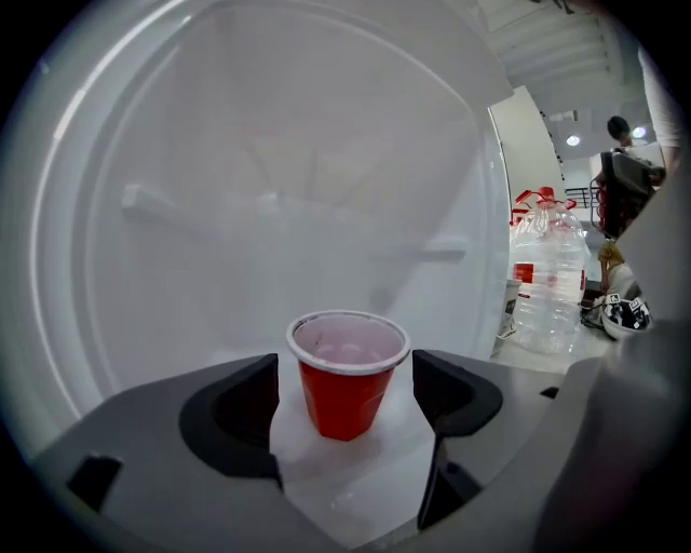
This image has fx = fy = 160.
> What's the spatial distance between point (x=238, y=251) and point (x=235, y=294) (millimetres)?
Around 100mm, point to point.
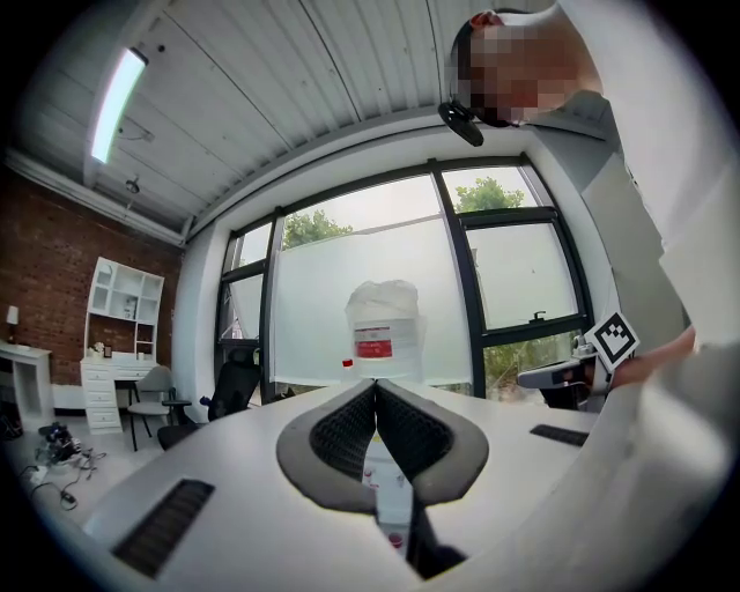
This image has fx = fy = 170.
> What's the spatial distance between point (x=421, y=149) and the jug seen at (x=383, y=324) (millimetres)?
Around 1547mm, point to point.
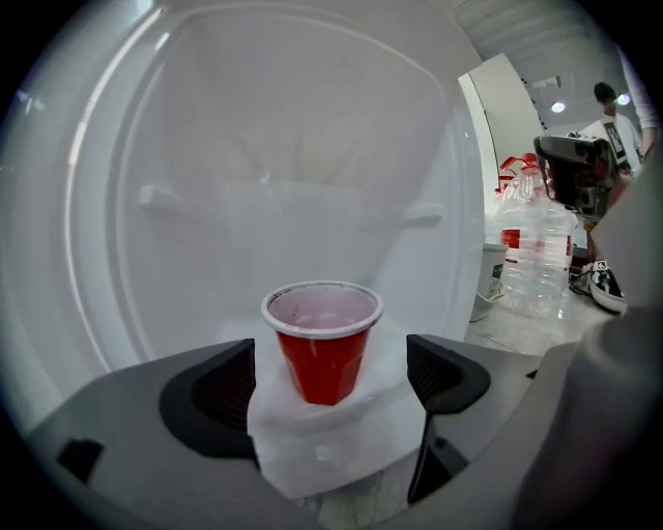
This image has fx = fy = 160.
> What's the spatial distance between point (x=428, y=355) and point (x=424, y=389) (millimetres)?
Around 26mm, point to point.
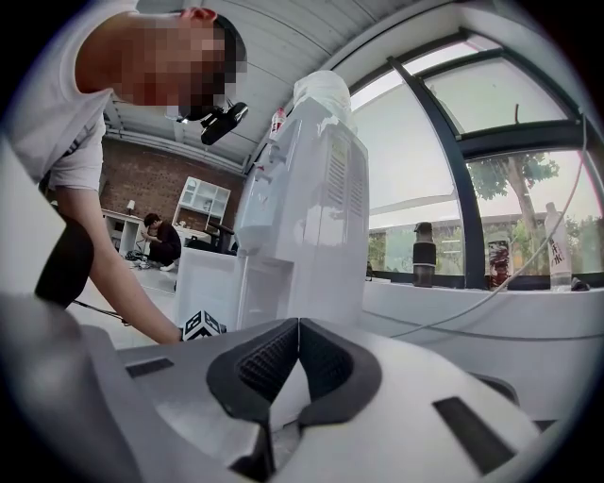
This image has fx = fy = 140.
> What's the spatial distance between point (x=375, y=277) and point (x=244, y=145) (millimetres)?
Around 3686mm, point to point.
